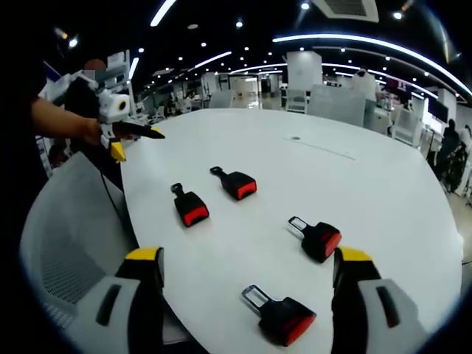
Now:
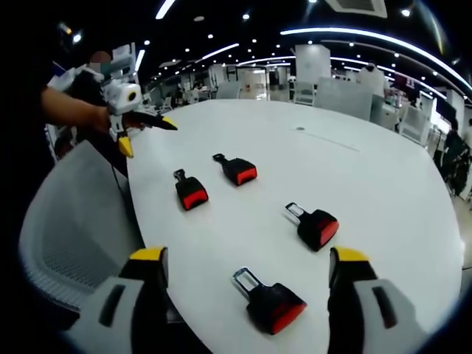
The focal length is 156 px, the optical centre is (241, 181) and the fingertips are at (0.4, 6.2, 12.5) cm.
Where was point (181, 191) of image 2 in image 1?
[180, 207]
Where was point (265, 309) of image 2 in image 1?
[277, 323]
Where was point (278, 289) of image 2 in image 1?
[288, 303]
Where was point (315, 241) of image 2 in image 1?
[319, 253]
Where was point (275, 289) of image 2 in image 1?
[285, 303]
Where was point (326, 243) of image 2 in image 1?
[330, 254]
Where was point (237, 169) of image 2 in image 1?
[237, 183]
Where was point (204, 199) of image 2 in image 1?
[205, 215]
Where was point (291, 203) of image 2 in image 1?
[294, 217]
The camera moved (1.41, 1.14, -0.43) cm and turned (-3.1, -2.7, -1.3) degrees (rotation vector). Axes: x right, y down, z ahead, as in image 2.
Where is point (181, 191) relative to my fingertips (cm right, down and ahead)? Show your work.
In image 1: (180, 207)
Lens distortion: small
Without the rotation = (180, 207) rotated by (3.1, 2.7, 1.3) degrees = (188, 197)
Shift in x = 188 − 181 = 7 px, too small to triangulate
Depth by eye ≈ 26.7 cm
Right of the camera ≈ -10.9 cm
Down from the camera ≈ 1.8 cm
Offset = (right, down, depth) − fingertips = (-10.9, 1.8, 26.7) − (0.4, 6.2, 12.5) = (-11.3, -4.4, 14.2) cm
Would closing now pinch that exact spot? no
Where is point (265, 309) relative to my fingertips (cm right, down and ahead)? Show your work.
In image 1: (277, 323)
Lens distortion: too large to triangulate
Depth by eye ≈ 11.1 cm
Right of the camera ≈ 2.3 cm
Down from the camera ≈ 12.3 cm
Offset = (right, down, depth) − fingertips = (2.3, 12.3, 11.1) − (0.4, 6.2, 12.5) = (1.9, 6.1, -1.4) cm
Would closing now pinch that exact spot? no
